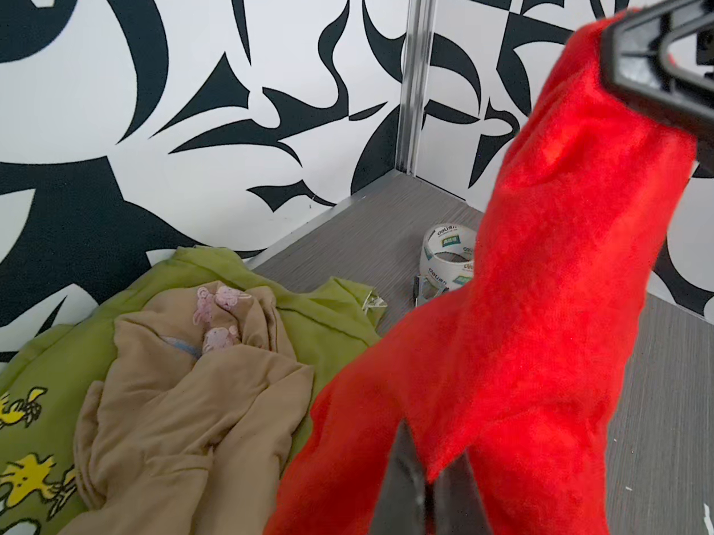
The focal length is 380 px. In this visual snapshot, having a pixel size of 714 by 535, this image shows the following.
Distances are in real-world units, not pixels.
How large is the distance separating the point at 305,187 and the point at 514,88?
37.1 cm

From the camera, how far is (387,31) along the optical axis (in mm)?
589

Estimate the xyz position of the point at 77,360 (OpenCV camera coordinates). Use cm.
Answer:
(-23.3, 7.1, 38.4)

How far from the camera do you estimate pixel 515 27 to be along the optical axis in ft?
1.725

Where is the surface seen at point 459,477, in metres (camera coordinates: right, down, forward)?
(0.020, 0.037, 0.073)

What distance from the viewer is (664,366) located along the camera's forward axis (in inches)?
17.09

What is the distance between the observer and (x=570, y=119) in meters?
0.089

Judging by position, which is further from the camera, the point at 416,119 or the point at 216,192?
the point at 416,119

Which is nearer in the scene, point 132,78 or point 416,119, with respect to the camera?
point 132,78

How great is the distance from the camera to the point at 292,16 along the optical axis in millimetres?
463

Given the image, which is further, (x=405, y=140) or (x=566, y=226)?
(x=405, y=140)

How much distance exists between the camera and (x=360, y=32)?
550 millimetres

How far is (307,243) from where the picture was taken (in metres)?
0.590

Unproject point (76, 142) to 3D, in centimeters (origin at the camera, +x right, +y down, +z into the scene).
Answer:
(-24.7, -10.8, 38.5)

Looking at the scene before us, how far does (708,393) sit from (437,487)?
0.536 metres

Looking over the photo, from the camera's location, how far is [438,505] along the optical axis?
0.070 m

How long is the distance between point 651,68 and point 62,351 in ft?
1.505

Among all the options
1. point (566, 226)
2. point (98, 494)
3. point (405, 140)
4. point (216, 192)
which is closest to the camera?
point (566, 226)

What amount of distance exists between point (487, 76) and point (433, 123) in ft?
0.459

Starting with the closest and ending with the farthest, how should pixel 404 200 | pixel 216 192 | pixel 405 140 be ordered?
pixel 216 192, pixel 404 200, pixel 405 140

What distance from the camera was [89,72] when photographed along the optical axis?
362 mm

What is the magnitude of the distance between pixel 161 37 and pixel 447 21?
436 millimetres

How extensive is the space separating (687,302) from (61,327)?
2.698 feet
